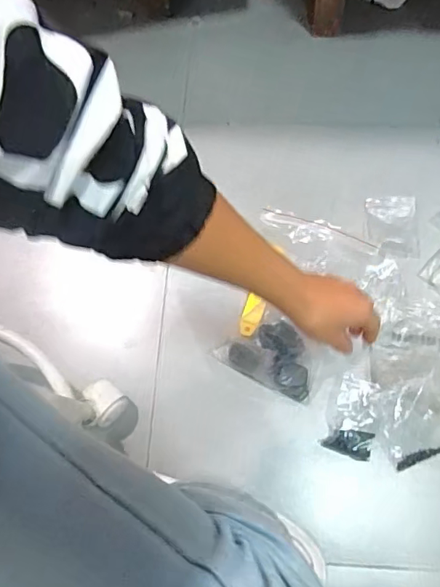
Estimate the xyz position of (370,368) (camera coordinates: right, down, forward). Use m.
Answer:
(0.190, 0.094, 0.615)

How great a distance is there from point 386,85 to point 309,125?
4.94 inches

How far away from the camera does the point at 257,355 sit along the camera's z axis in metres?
0.605

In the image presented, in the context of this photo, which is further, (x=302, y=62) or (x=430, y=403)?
(x=302, y=62)

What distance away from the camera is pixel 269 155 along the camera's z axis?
2.438 ft

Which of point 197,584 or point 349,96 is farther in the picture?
point 349,96

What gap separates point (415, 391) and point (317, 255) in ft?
0.658

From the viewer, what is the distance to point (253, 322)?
64.2 centimetres

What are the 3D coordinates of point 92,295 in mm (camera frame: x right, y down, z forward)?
(-172, 3, 678)

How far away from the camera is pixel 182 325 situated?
2.122 ft

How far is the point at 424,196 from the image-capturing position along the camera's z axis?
0.680m

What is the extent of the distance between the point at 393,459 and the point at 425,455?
0.039 metres

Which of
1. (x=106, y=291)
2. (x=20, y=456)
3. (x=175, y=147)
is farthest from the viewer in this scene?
(x=106, y=291)

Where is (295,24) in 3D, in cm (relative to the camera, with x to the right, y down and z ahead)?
(12.5, -44.0, 80.1)

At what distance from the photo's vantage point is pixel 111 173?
253mm

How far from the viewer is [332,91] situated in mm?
741

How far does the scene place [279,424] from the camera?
608mm

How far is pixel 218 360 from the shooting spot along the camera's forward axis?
628 millimetres

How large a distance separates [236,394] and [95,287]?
9.49 inches

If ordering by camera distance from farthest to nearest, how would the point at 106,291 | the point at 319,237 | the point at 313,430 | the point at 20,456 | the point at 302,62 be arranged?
the point at 302,62
the point at 106,291
the point at 313,430
the point at 319,237
the point at 20,456

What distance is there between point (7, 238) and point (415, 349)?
1.804 ft

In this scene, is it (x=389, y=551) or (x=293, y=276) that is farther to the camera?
(x=389, y=551)

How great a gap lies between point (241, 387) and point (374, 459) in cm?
17.9
